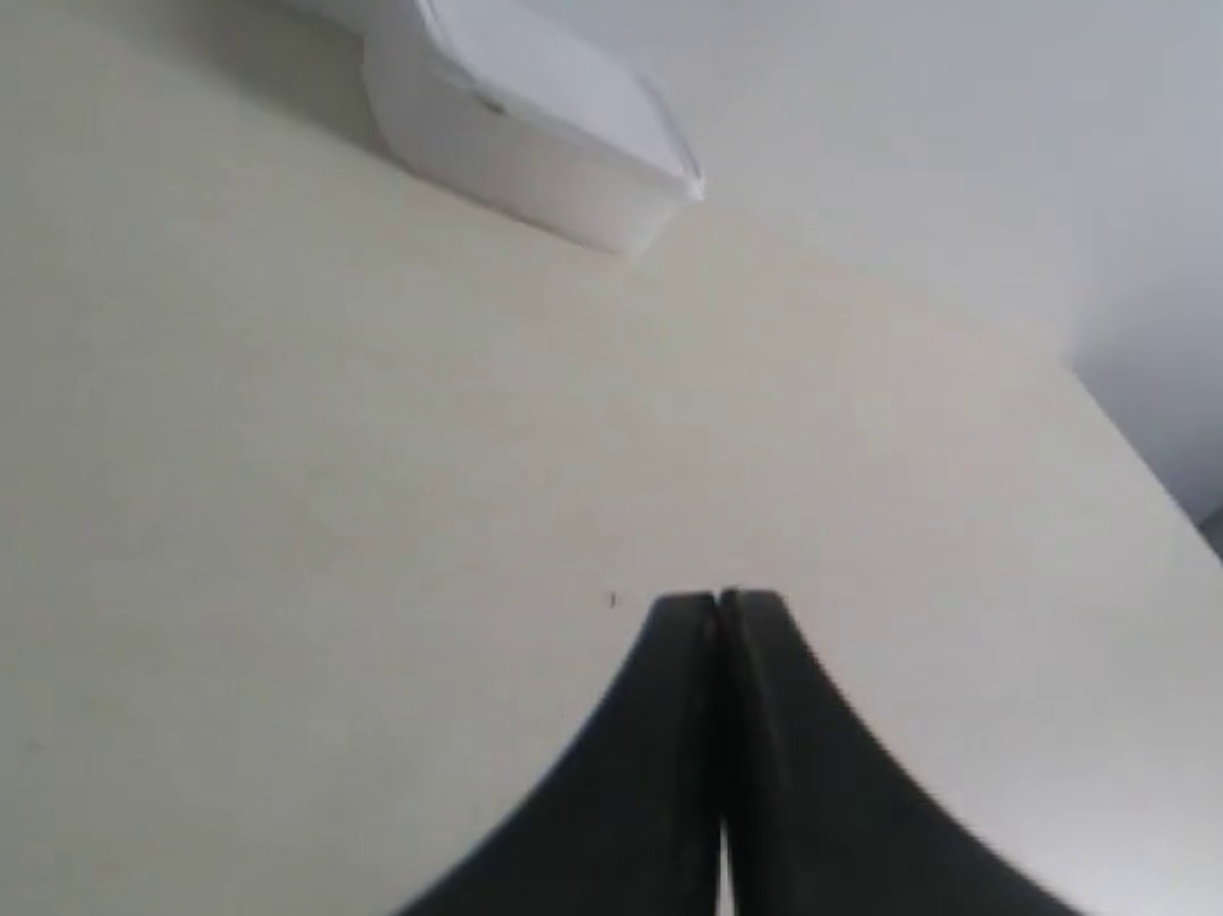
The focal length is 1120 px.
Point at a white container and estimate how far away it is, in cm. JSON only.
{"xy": [494, 103], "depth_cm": 55.7}
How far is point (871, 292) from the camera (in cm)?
92.3
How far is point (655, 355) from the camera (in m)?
0.61
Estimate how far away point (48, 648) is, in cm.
28.8
